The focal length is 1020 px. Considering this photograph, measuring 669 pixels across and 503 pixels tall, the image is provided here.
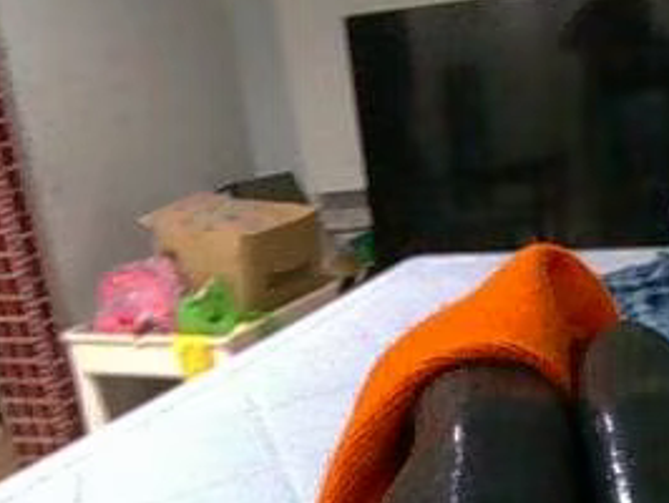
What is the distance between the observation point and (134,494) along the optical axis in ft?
1.79

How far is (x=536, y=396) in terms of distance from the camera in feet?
0.25

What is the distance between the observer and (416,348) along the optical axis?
0.288 ft

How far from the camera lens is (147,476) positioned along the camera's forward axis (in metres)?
0.57

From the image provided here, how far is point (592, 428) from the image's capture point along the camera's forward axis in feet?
0.24

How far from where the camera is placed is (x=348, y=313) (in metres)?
0.87

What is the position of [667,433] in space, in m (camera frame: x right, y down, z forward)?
(0.024, 0.013, 0.070)

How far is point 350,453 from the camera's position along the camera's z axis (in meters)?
0.08

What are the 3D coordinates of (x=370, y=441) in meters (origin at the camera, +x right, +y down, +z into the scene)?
(0.003, 0.015, 0.082)

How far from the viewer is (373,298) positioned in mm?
907

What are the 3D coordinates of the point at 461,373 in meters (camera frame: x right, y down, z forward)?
(0.010, 0.010, 0.080)

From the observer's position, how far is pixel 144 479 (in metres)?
0.57
